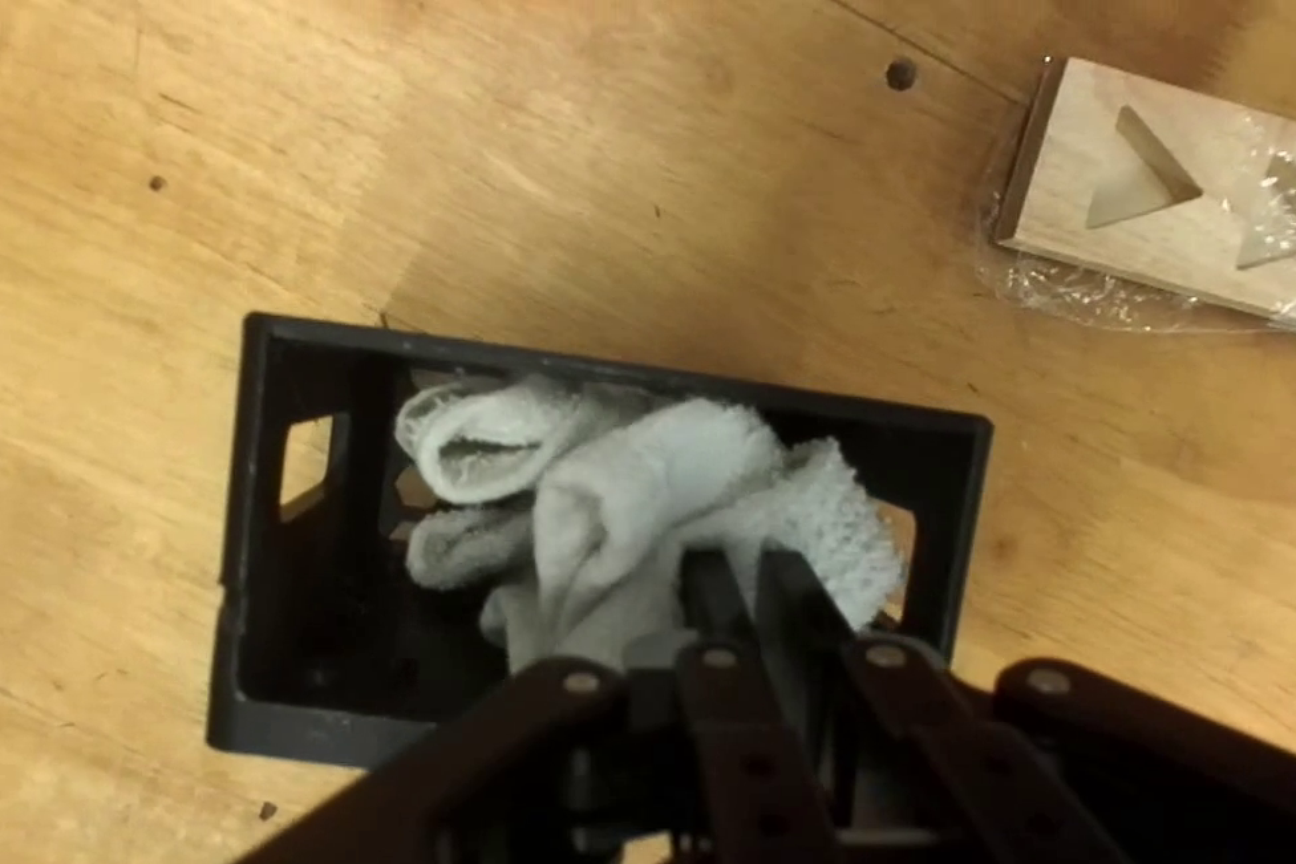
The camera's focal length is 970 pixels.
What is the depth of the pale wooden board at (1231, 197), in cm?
27.4
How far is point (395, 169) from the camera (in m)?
0.291
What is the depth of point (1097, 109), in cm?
28.1
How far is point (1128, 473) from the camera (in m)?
0.315
